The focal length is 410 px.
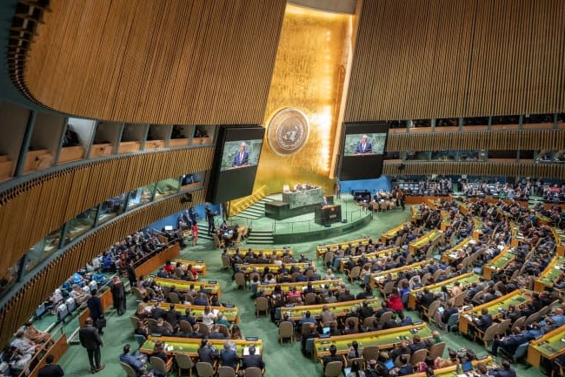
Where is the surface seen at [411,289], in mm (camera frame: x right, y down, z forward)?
(3741, 2912, 11844)

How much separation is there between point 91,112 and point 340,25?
53.0 feet

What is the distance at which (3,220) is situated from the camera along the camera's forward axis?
5134 millimetres

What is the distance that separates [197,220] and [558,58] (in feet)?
60.9

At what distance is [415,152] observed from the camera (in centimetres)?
2318

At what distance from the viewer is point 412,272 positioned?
41.8ft

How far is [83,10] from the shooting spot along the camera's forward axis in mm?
4900

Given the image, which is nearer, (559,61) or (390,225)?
(559,61)

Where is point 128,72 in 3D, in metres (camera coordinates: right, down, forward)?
(-3.17, -2.39, 8.60)

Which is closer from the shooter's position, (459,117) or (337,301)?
(337,301)

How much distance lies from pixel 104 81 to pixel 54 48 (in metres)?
3.61

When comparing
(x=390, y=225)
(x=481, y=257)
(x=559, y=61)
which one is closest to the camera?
(x=481, y=257)

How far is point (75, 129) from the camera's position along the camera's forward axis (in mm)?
8688

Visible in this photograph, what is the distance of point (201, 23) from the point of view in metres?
11.3

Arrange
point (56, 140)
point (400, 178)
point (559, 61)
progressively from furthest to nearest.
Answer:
1. point (400, 178)
2. point (559, 61)
3. point (56, 140)

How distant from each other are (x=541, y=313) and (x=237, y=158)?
1090cm

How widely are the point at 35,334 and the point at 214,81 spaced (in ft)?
26.7

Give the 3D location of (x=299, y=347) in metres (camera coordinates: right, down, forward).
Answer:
(0.41, 3.77, 9.91)

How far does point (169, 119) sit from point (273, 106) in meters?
9.90

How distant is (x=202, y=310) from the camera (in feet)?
34.2

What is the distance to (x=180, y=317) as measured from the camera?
9912 mm

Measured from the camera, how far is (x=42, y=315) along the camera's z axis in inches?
442
